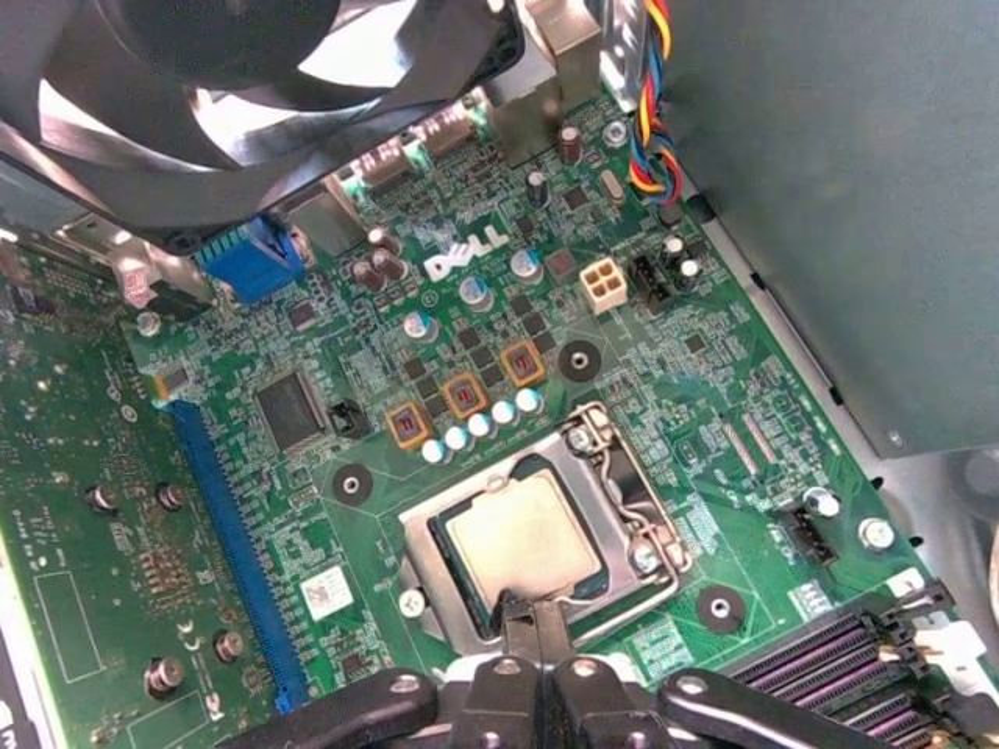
object width the small white sticker = 0.013 meters
Euclidean the green motherboard @ [673, 468]–the small white sticker @ [325, 592] = 0.104 meters
